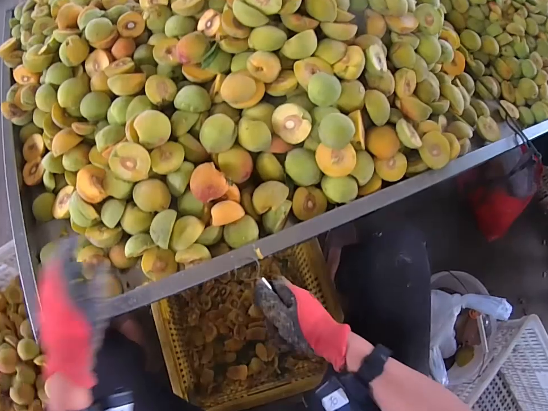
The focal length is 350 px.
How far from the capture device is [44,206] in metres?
0.525

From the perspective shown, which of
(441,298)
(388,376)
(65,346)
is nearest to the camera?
(65,346)

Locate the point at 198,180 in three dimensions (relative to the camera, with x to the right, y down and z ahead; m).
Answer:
(-0.106, -0.037, 0.487)

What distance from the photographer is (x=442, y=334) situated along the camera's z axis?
624 mm

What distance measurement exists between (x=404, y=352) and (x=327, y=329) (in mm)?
137

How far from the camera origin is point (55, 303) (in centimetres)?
31.0

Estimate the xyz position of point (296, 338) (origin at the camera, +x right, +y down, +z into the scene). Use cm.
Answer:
(3.1, 16.1, 40.8)

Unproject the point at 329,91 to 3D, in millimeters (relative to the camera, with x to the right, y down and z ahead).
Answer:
(88, -170, 497)

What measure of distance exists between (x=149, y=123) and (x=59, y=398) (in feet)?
1.255

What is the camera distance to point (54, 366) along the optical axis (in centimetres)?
27.6

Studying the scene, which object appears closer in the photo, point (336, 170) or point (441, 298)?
point (336, 170)

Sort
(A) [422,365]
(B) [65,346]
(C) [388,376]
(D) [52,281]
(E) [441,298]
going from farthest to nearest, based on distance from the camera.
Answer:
1. (E) [441,298]
2. (A) [422,365]
3. (C) [388,376]
4. (D) [52,281]
5. (B) [65,346]

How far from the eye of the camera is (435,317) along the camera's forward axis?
0.633 m

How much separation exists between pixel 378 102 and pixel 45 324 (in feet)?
1.838

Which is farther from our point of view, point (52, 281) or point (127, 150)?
point (127, 150)

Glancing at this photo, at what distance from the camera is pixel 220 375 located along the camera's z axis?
0.709 m

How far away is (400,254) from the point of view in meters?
0.467

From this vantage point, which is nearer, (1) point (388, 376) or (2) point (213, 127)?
(1) point (388, 376)

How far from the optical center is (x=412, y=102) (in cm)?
55.2

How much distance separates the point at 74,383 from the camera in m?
0.276

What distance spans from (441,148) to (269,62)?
0.319 m

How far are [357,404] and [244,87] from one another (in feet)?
1.501

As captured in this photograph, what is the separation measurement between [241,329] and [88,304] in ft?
1.571
